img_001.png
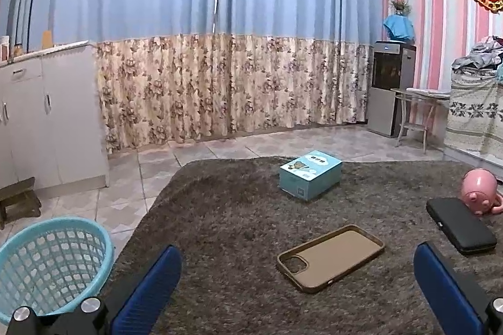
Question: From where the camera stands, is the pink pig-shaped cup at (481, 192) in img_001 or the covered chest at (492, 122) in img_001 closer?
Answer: The pink pig-shaped cup.

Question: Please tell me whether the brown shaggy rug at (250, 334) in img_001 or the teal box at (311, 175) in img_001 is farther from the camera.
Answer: The teal box.

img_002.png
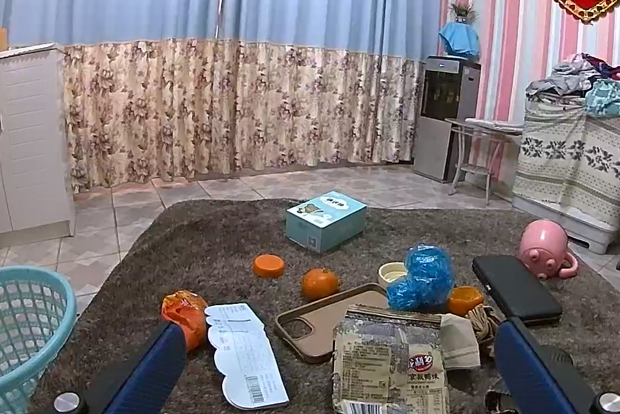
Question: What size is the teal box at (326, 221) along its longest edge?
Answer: 13.1 centimetres.

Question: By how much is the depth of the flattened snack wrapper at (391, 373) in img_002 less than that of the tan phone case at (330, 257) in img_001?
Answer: 8.8 centimetres.

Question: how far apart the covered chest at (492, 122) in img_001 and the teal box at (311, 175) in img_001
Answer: 200.8 centimetres.

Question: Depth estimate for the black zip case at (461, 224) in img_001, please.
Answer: 41.7 centimetres.

